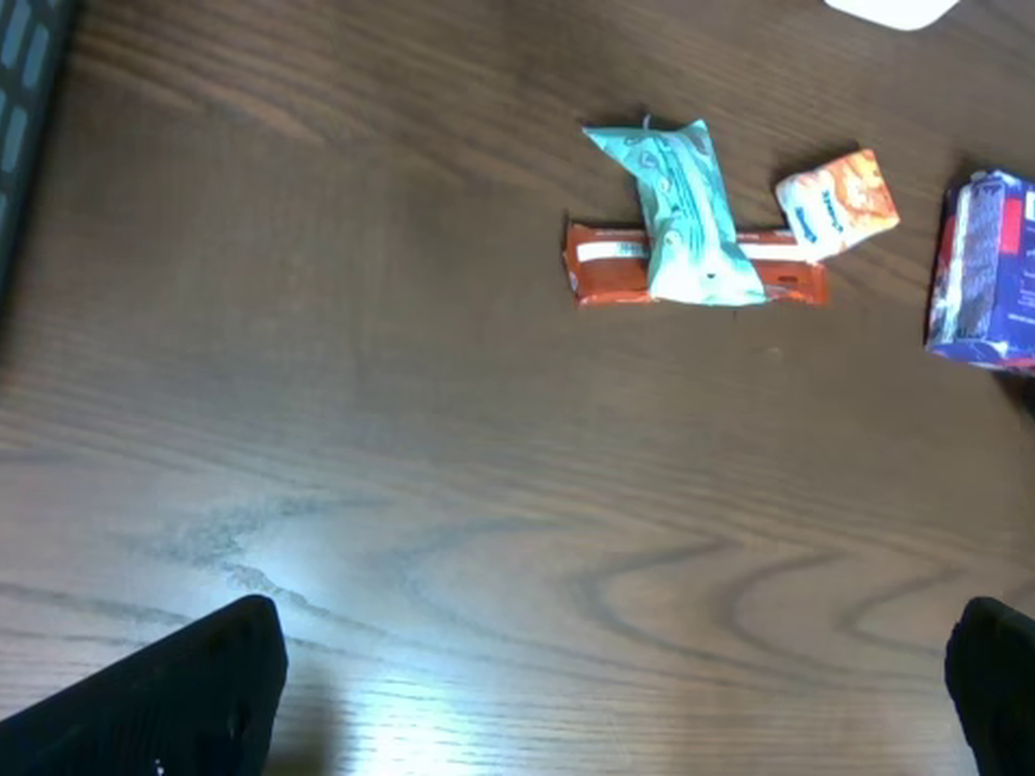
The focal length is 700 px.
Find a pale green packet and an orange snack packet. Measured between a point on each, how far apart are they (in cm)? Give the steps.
Pale green packet: at (704, 272), depth ≈ 37.7 cm
Orange snack packet: at (602, 251), depth ≈ 40.1 cm
Gap across the image ≈ 5.7 cm
Depth gap = 40.1 - 37.7 = 2.4 cm
Distance = sqrt(gap across the image^2 + depth gap^2) = sqrt(5.7^2 + 2.4^2) = 6.2 cm
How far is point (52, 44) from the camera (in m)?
0.320
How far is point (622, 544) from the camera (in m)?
0.428
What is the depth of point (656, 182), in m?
0.378
